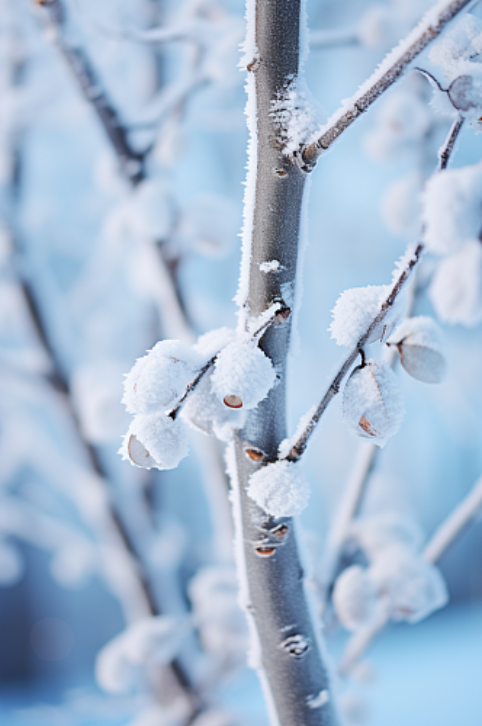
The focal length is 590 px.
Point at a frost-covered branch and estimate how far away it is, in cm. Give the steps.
Pixel: (375, 324)
Endpoints: (293, 461), (462, 121)
Span in the image = √((462 − 293)² + (461 − 121)²) = 380 px
Physical span ≈ 8.8 cm
Depth = focal length × physical span ÷ span in the image = 590 × 8.8 ÷ 380 = 13.7 cm
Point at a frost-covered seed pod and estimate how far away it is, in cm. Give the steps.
Pixel: (373, 402)
Endpoints: (369, 360), (378, 445)
Span in the image = √((378 − 369)² + (445 − 360)²) = 85 px
Physical span ≈ 1.8 cm
Depth = focal length × physical span ÷ span in the image = 590 × 1.8 ÷ 85 = 12.5 cm
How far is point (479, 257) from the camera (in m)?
0.11
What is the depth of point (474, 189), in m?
0.10
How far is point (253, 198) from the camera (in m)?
0.14
